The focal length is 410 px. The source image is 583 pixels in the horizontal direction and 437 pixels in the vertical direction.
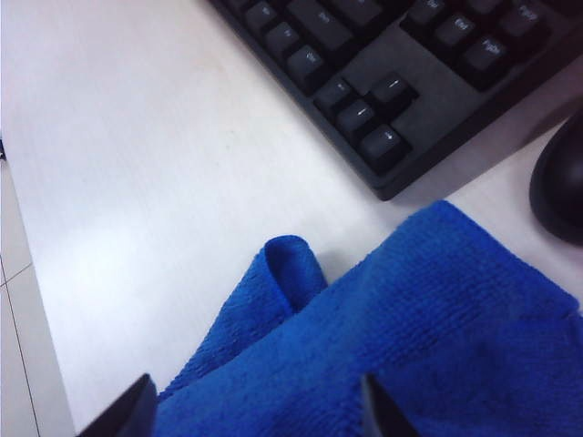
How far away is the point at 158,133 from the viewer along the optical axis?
27.7 centimetres

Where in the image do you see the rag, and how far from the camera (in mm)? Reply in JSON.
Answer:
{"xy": [410, 336], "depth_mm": 115}

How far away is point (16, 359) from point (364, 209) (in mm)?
1346

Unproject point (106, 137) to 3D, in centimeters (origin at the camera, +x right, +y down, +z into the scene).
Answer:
(-13.3, -5.5, 29.0)

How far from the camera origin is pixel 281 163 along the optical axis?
0.24 meters

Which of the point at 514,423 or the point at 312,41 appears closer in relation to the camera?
the point at 514,423

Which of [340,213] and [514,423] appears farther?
[340,213]

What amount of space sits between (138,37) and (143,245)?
169mm

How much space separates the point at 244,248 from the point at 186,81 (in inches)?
5.22

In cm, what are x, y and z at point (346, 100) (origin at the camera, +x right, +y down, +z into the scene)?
(2.5, -5.8, 20.6)

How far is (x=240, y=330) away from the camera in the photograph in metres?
0.18

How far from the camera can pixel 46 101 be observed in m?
0.32

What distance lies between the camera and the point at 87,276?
0.836 feet

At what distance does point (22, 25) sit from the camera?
0.37 m

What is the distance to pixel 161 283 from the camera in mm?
237

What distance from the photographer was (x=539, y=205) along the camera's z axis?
0.18 m

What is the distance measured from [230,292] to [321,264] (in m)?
0.05

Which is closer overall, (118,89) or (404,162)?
(404,162)
